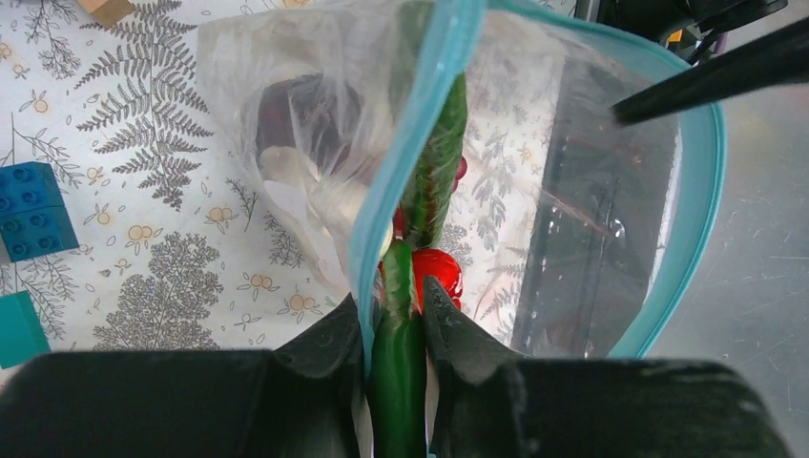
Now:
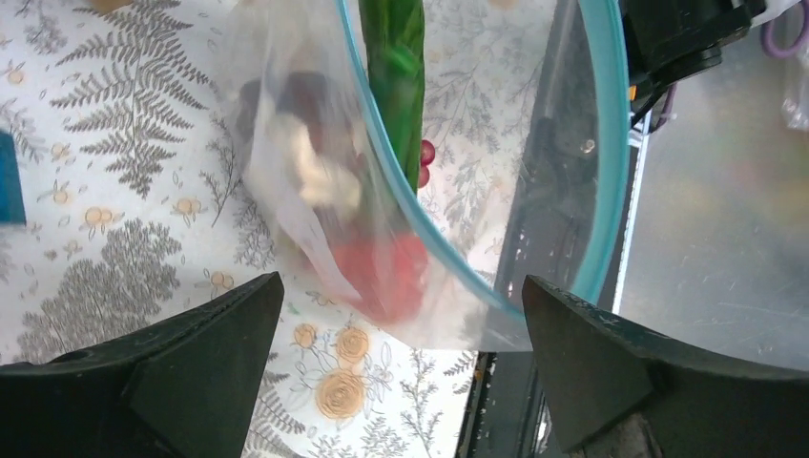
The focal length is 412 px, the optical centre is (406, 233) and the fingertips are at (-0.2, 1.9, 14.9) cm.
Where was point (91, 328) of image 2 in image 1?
[152, 335]
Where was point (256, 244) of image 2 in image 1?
[288, 244]
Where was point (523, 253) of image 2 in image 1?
[556, 226]
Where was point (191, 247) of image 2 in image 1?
[228, 253]
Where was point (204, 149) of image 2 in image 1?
[226, 155]
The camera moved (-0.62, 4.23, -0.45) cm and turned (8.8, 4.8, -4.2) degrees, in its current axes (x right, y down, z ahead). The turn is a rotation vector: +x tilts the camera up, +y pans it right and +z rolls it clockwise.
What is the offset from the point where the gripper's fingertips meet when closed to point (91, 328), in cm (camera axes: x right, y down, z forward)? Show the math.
Same point in image 1: (152, 335)
Lens distortion: small
With the camera's turn undone = (152, 335) rotated by (-8.8, -4.8, 4.2) degrees = (77, 391)
Parallax in y = 391 - 328 = 63 px
Pixels from centre = 391 - 233 = 158 px
Depth = (focal length * move down - pixels from centre * move ahead) / parallax = (412 * 4.23 - 158 * (-0.45)) / 63 = (1742.76 - (-71.1)) / 63 = 1813.86 / 63 = 28.8 cm
Right of the camera ~ -22.4 cm
Down from the camera ~ 6.8 cm
From the fingertips = (right, down, depth) - fingertips = (-22.4, 6.8, 28.8) - (-0.2, 1.9, 14.9) = (-22.2, 4.9, 13.9) cm
Would closing now pinch that exact spot? no
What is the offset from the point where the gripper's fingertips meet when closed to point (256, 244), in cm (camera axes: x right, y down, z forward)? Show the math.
Same point in image 1: (288, 244)
Lens distortion: small
With the camera's turn undone = (288, 244) rotated by (-8.8, -4.8, 4.2) degrees = (245, 299)
Parallax in y = 299 - 244 = 55 px
Pixels from centre = 299 - 233 = 66 px
Depth = (focal length * move down - pixels from centre * move ahead) / parallax = (412 * 4.23 - 66 * (-0.45)) / 55 = (1742.76 - (-29.7)) / 55 = 1772.46 / 55 = 32.2 cm
Right of the camera = (x - centre x) * depth / focal length = (256 - 406) * 32.2 / 412 = -11.7 cm
Down from the camera = (y - centre y) * depth / focal length = (244 - 233) * 32.2 / 412 = 0.9 cm
From the fingertips = (right, down, depth) - fingertips = (-11.7, 0.9, 32.2) - (-0.2, 1.9, 14.9) = (-11.5, -1.0, 17.3) cm
Would closing now pinch that exact spot? no
